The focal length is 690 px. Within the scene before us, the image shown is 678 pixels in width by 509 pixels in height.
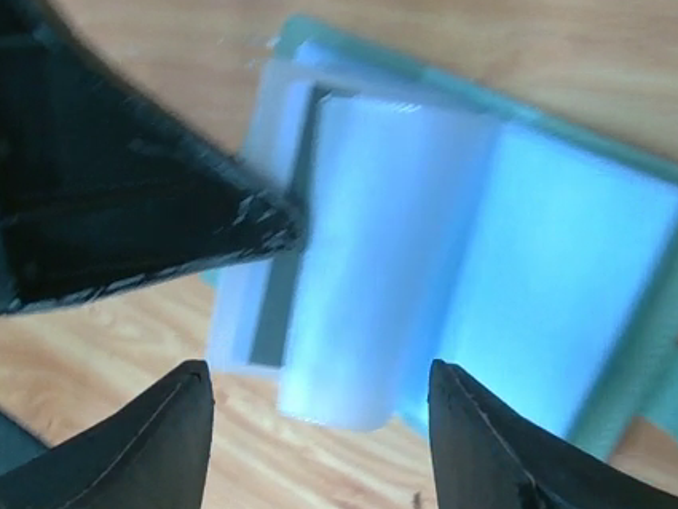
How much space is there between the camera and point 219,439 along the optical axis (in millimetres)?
273

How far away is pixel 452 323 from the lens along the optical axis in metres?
0.21

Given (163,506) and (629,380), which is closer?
(163,506)

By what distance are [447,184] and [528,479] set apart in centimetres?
12.2

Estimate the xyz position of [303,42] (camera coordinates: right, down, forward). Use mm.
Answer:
(-12, -73, 243)

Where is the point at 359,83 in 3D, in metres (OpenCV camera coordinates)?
(0.006, -0.048, 0.199)

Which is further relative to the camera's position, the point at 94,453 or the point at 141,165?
the point at 141,165

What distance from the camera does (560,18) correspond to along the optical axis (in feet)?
0.64

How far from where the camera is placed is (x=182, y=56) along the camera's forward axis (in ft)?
0.91

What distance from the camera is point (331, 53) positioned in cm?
23.7

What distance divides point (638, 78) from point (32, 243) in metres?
0.16

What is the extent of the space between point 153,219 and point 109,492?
0.357ft

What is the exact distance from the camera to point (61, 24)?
154mm

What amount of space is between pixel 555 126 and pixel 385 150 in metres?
0.05

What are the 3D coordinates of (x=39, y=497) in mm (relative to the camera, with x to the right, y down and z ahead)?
(-34, 27, 74)

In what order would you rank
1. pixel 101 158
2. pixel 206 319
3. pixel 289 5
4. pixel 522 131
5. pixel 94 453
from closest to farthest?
pixel 94 453 < pixel 101 158 < pixel 522 131 < pixel 289 5 < pixel 206 319

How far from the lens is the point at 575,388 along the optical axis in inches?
7.36

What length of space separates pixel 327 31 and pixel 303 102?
60 mm

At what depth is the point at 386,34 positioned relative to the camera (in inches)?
8.88

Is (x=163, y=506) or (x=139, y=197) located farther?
(x=139, y=197)

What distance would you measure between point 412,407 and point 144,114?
120mm

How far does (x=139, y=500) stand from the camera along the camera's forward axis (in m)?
0.09

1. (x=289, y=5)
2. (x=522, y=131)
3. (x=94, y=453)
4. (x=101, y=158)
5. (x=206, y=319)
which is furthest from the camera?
(x=206, y=319)
